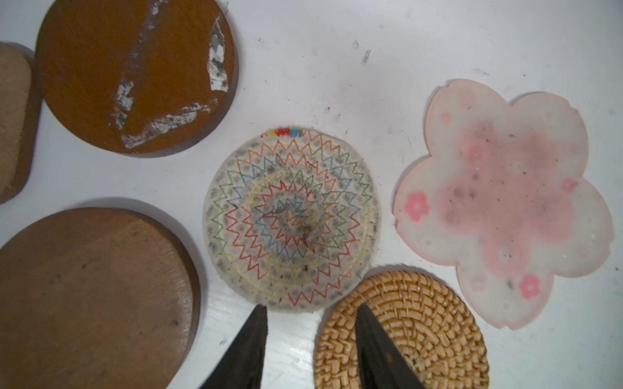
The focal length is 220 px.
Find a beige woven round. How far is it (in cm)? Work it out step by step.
Pixel: (291, 219)
Edge pixels: (202, 214), (379, 224)
Apparent span = √((379 - 202)² + (224 - 214)²) = 177 px
Real span ≈ 11.0 cm
Distance from the camera = focal length × real span / apparent span = 220 × 11.0 / 177 = 13.7 cm
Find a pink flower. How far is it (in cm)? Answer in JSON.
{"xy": [502, 202], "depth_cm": 14.8}
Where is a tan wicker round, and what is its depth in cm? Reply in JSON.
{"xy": [404, 336], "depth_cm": 13.2}
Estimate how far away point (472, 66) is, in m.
0.156
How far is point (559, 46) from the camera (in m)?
0.163
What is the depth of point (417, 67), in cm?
15.2
